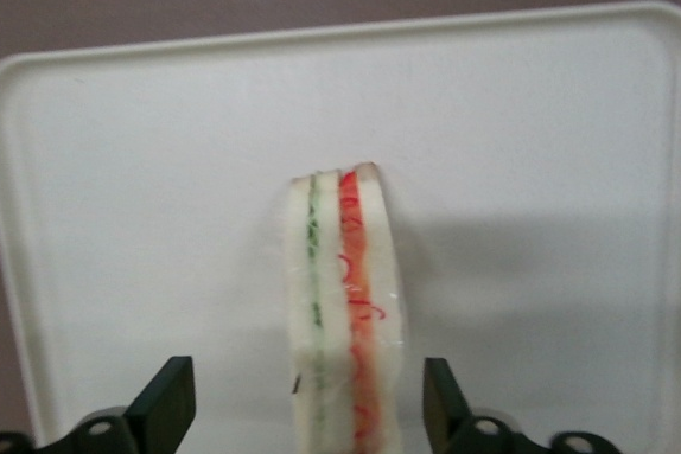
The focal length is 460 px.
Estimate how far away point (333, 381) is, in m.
0.18
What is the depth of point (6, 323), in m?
0.27
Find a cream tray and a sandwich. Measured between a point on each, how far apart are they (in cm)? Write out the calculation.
Cream tray: pixel (141, 170), depth: about 24.9 cm
Sandwich: pixel (343, 336), depth: about 18.6 cm
Offset across the image: about 13.3 cm
Depth offset = 24.9 - 18.6 = 6.3 cm
Straight-line distance = sqrt(offset across the image^2 + depth offset^2) = sqrt(13.3^2 + 6.3^2) = 14.7 cm
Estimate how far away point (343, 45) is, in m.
0.23
